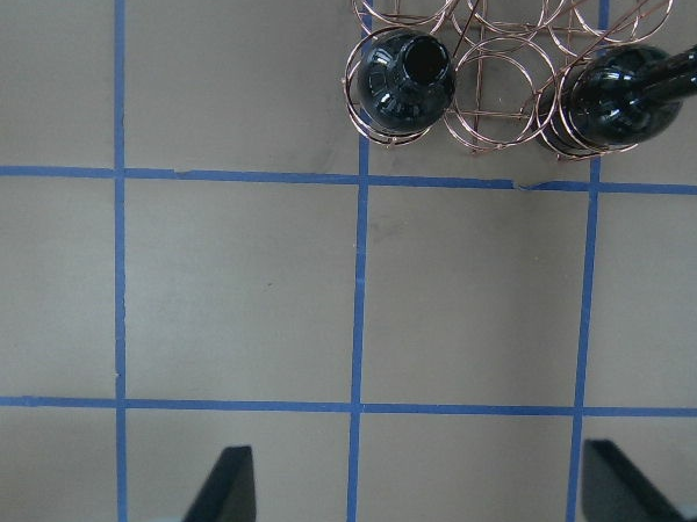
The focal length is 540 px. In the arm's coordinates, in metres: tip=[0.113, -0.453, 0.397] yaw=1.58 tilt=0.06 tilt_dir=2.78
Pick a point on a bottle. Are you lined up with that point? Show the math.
Bottle: at (407, 71)
Spot straight below the gripper: (379, 299)
Error right in the picture ≈ 0.011 m
Error up in the picture ≈ 0.154 m
Picture right, in the arm's axes = (cos(yaw), sin(yaw)) = (cos(1.58), sin(1.58)) = (-0.009, 1.000)
Picture up, in the arm's axes = (-sin(yaw), cos(yaw)) = (-1.000, -0.009)
Move = error right · picture right + error up · picture up = 0.011 · (-0.009, 1.000) + 0.154 · (-1.000, -0.009) = (-0.154, 0.010) m
Target = tip + move = (0.113, -0.453) + (-0.154, 0.010) = (-0.041, -0.443) m
Distance to move = √((-0.154)² + 0.010²) = 0.154 m
Lined up (within 0.02 m)? 0.154 ≥ 0.02, so no
